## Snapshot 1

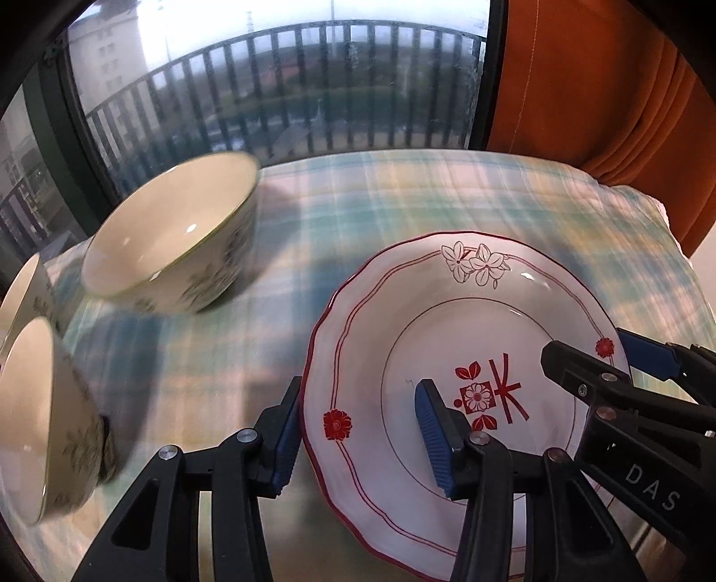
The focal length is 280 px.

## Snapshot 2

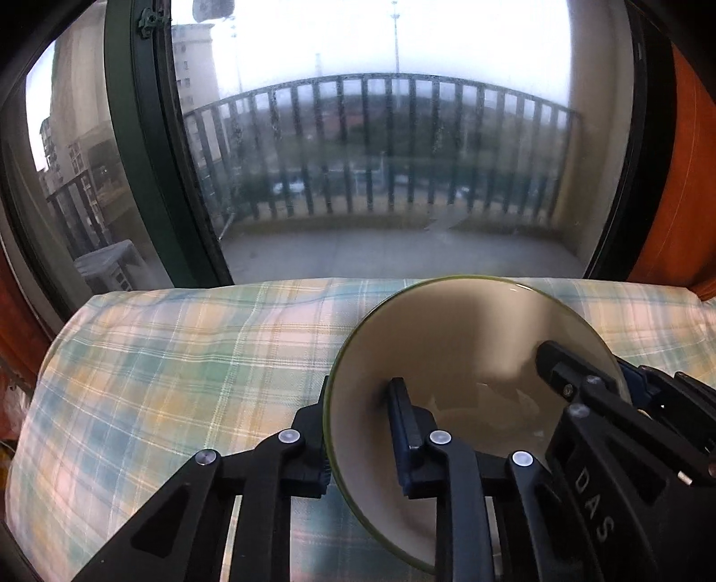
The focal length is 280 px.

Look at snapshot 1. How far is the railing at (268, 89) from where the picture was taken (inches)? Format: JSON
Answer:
{"value_in": 12}
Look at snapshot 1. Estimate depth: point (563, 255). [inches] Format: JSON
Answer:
{"value_in": 7}
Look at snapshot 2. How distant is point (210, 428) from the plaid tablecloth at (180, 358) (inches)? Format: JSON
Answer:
{"value_in": 3}
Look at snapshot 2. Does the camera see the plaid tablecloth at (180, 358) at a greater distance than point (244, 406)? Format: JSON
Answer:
{"value": true}
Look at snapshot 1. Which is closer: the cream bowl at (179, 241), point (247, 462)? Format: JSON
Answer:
{"value": "point (247, 462)"}
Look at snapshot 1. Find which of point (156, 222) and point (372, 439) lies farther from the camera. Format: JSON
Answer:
{"value": "point (156, 222)"}
